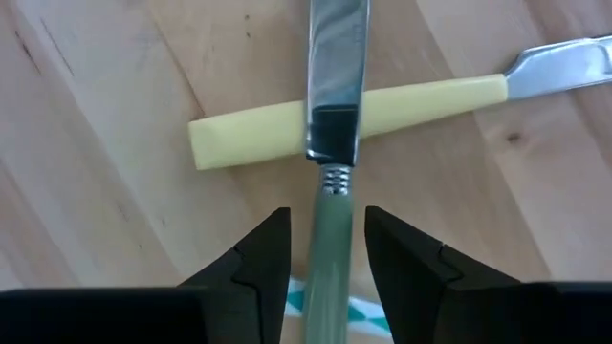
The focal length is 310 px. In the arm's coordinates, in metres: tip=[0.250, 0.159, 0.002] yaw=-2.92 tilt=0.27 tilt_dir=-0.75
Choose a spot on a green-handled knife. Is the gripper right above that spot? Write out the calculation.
Green-handled knife: pixel (327, 250)
Spot straight below the gripper: (335, 223)
Gap right in the image ≈ -0.002 m
Gap up in the image ≈ -0.009 m
Image right, in the arm's axes = (cos(yaw), sin(yaw)) = (cos(-2.92), sin(-2.92)) = (-0.976, -0.220)
Image up, in the arm's axes = (-sin(yaw), cos(yaw)) = (0.220, -0.976)
Move = gap right × image right + gap up × image up = -0.002 × (-0.976, -0.220) + (-0.009) × (0.220, -0.976) = (0.000, 0.009) m
Target = tip + move = (0.250, 0.159) + (0.000, 0.009) = (0.250, 0.168) m
Distance to move = √(0.000² + 0.009²) = 0.009 m
Lined up (within 0.02 m)? 0.009 < 0.02, so yes
